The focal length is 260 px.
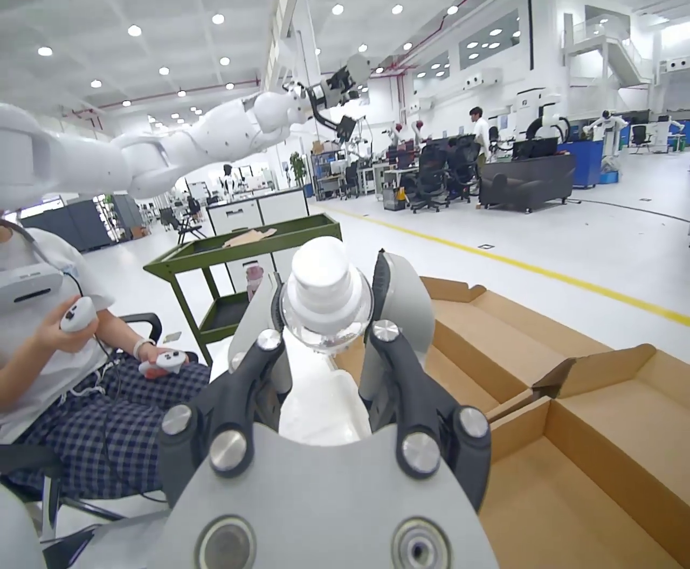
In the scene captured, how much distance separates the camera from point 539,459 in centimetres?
29.5

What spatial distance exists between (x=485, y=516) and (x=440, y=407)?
1.072 ft

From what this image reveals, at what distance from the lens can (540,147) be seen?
3.01 m

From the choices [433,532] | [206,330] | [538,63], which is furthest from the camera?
[538,63]

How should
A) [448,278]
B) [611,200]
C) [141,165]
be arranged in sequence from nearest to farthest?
[141,165] → [448,278] → [611,200]

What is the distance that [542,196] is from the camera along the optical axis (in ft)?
10.12

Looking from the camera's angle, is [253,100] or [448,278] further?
[448,278]

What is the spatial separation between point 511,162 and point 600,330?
2.65 meters

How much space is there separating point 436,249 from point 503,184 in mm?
1659

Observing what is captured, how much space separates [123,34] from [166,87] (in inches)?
88.77

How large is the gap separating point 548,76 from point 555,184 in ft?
6.93

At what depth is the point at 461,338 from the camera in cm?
43.4

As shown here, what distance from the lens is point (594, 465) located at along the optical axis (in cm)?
25.3

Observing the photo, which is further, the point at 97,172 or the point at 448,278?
the point at 448,278

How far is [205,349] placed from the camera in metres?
1.02

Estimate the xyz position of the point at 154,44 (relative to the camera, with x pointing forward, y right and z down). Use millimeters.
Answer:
(4157, -3170, -4033)

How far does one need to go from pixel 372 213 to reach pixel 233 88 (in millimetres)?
5044

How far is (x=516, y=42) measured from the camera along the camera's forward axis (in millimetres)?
4111

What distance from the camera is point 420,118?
5912mm

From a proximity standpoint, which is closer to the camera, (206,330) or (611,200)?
(206,330)

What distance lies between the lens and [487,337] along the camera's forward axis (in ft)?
1.48

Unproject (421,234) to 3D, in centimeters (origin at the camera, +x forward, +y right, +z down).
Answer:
(317.2, 105.3, -49.6)

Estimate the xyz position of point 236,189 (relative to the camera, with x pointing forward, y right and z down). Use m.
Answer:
(5.912, -2.303, -1.955)
